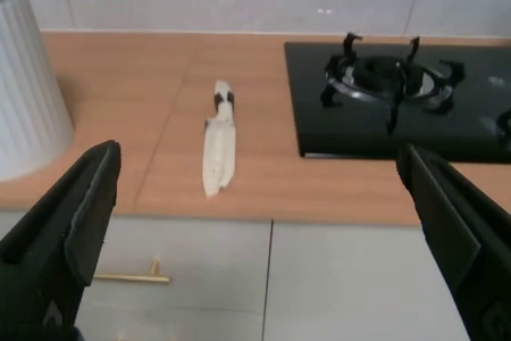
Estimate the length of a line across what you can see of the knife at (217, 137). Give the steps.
Physical size ≈ 4.3 cm
Endpoints: (205, 137), (235, 138)
Size in pixels = √((235 - 205)² + (138 - 137)²) = 30 px
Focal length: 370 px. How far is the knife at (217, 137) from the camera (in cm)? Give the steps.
Depth = focal length · physical size / size in pixels = 370 · 4.3 / 30 = 53.0 cm
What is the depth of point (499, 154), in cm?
51.3
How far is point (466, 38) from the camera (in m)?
0.903
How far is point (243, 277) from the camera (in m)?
0.546
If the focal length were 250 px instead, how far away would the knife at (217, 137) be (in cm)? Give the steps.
Depth = focal length · physical size / size in pixels = 250 · 4.3 / 30 = 35.8 cm
